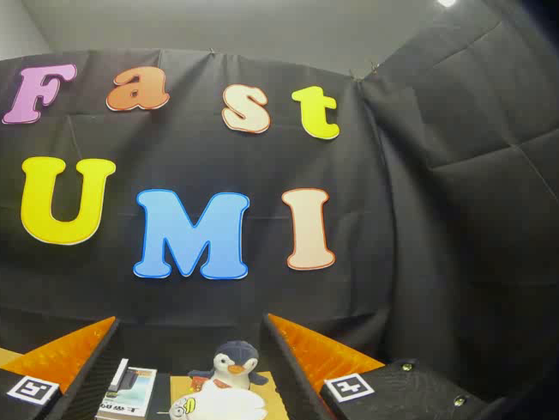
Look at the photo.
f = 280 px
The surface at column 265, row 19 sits 196 cm from the camera.
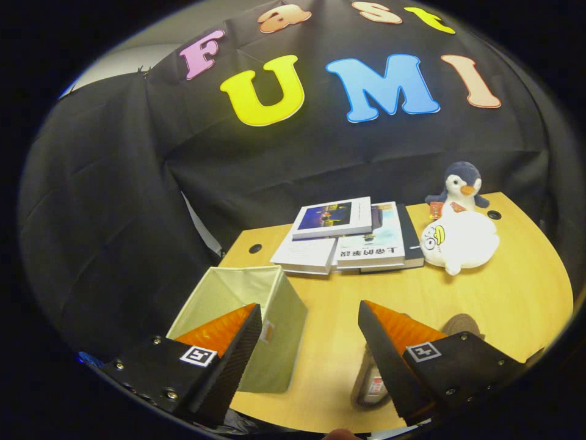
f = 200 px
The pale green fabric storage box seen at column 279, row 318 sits 30 cm from the camera.
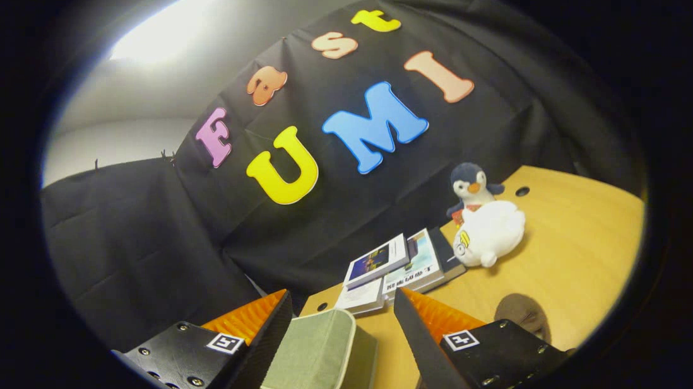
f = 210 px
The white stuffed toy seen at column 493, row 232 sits 36 cm from the camera.
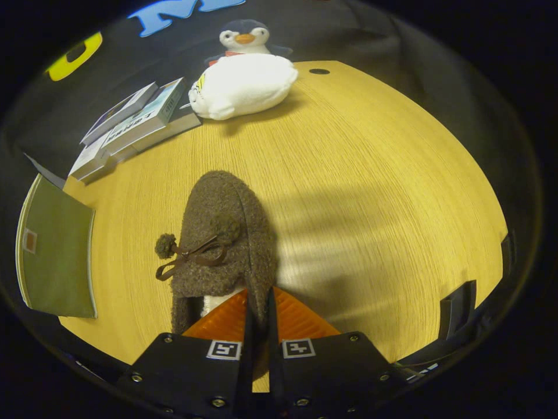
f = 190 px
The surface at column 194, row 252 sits 14 cm from the camera.
